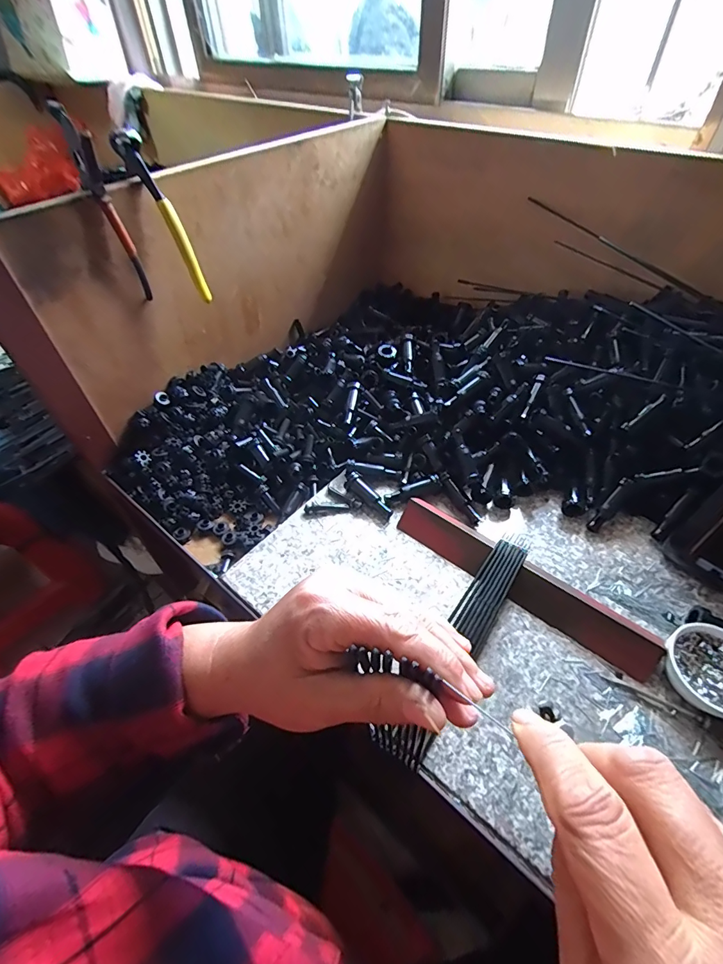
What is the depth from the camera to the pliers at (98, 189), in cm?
41.9
